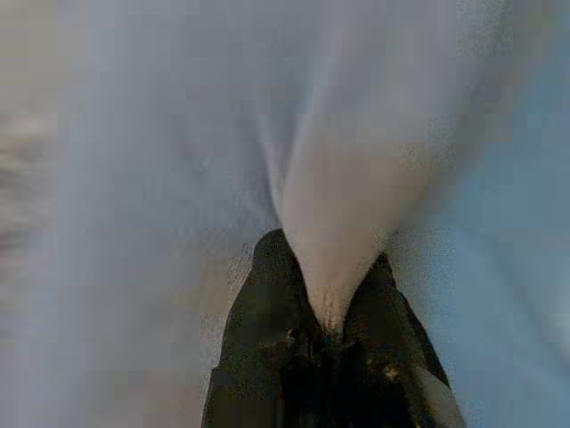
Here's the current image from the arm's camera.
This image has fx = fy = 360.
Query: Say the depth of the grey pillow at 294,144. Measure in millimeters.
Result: 79 millimeters
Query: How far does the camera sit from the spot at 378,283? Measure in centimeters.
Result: 6.8 centimeters
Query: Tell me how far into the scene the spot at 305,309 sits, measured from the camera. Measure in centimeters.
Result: 6.4 centimeters
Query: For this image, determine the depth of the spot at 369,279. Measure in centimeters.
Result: 6.8 centimeters
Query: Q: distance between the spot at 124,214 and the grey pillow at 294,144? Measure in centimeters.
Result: 4.6 centimeters
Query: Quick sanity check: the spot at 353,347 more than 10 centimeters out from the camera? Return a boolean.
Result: False
